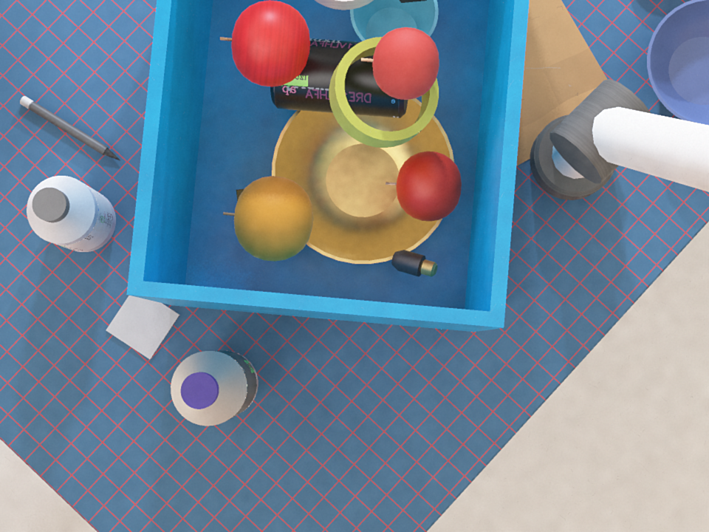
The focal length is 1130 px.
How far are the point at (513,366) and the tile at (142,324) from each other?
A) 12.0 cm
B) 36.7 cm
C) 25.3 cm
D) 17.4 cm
B) 36.7 cm
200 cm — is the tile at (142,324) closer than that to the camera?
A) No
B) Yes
B) Yes
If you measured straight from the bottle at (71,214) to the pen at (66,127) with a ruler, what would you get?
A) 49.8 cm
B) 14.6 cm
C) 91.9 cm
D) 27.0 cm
B) 14.6 cm
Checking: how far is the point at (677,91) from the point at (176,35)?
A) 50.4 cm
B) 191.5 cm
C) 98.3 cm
A) 50.4 cm
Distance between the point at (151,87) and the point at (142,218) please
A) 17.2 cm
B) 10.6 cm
B) 10.6 cm
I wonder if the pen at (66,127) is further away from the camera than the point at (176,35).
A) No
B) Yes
B) Yes
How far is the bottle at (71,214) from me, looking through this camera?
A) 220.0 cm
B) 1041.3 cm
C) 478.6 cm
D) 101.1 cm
D) 101.1 cm
